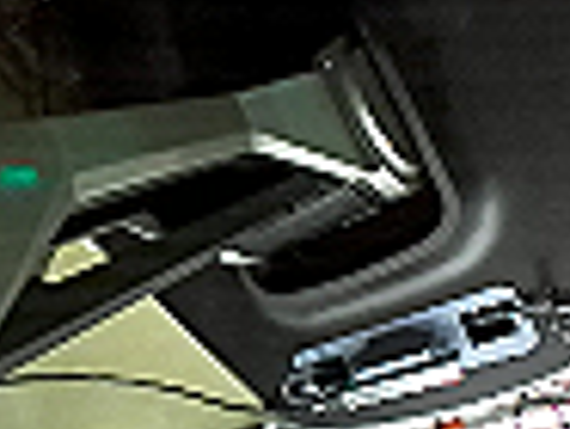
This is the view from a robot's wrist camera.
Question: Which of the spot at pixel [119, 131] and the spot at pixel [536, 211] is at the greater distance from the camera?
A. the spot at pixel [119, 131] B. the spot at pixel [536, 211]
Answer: B.

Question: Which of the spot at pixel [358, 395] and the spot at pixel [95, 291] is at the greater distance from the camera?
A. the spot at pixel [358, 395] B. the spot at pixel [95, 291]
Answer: A.

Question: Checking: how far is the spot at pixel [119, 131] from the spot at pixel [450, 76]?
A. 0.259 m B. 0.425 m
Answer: A.

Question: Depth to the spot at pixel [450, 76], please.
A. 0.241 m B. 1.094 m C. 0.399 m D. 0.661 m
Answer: C.

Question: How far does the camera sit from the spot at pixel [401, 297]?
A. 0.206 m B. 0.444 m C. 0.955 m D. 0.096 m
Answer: B.

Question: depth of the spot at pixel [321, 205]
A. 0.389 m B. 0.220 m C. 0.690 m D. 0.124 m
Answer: A.

